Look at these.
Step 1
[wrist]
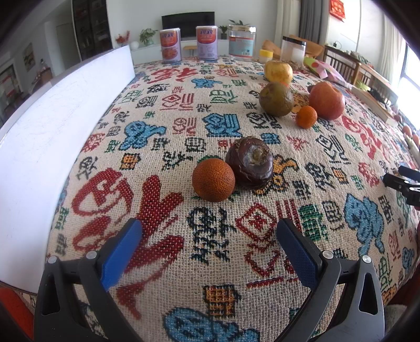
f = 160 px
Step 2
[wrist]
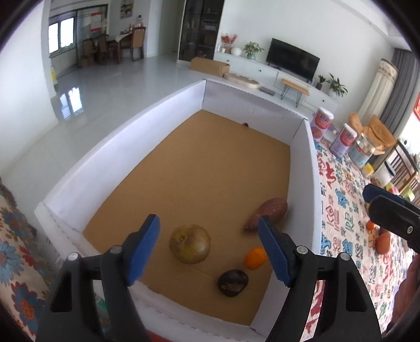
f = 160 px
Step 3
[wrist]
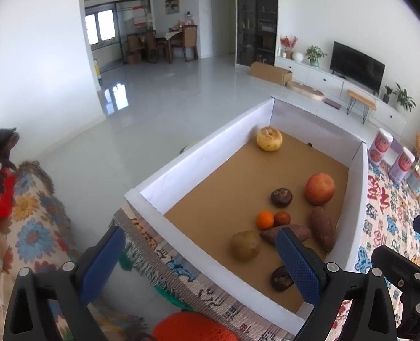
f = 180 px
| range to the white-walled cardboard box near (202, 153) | 32.2 centimeters |
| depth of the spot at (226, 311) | 20.7 centimeters |
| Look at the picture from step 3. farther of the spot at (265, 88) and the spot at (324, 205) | The spot at (265, 88) |
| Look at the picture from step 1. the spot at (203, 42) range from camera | 36.4 centimeters |
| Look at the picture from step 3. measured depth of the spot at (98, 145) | 138.2 centimeters |
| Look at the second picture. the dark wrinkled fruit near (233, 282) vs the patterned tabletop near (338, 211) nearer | The dark wrinkled fruit |
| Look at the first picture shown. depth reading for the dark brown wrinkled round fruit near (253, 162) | 12.1 centimeters |
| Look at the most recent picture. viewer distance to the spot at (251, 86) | 237.2 centimeters |
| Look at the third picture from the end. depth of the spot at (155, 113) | 21.1 centimeters |
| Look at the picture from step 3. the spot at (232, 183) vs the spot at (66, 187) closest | The spot at (232, 183) |
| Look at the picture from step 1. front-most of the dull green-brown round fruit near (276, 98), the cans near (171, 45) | The dull green-brown round fruit |
